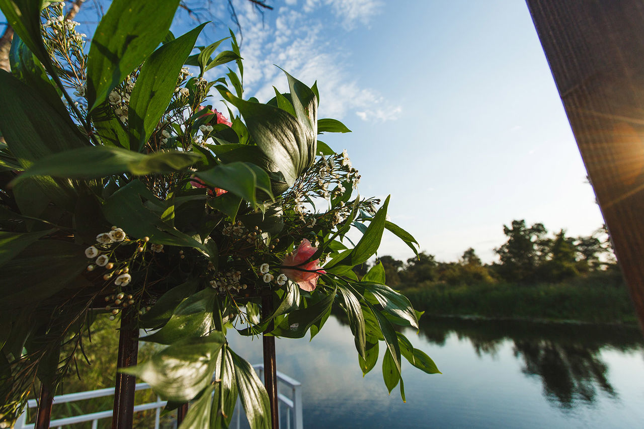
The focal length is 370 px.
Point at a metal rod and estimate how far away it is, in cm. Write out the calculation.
Pixel: (44, 408)
Endpoints: (42, 428), (47, 387)
Apparent size = √((47 − 42)² + (428 − 387)²) = 41 px
Physical size ≈ 8.0 cm
Distance = focal length × physical size ÷ apparent size = 370 × 8.0 ÷ 41 = 72.2 cm
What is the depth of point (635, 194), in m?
0.64
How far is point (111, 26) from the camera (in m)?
0.63
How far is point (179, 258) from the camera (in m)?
0.71
